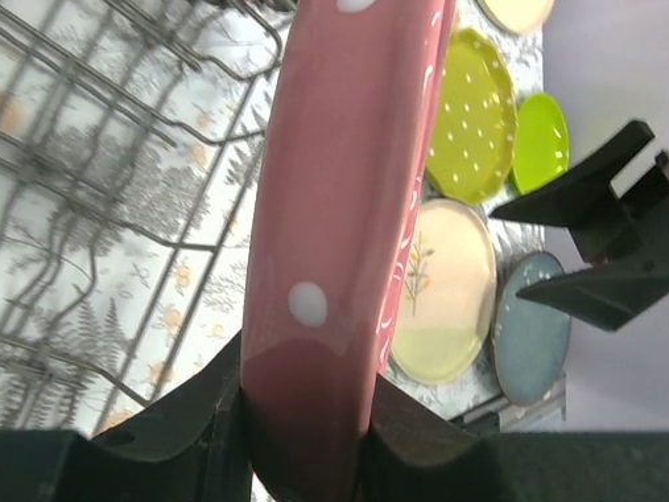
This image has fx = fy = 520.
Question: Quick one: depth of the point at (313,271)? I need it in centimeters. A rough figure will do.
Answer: 8

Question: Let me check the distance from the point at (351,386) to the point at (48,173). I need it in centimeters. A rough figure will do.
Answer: 32

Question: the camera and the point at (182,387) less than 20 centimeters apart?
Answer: yes

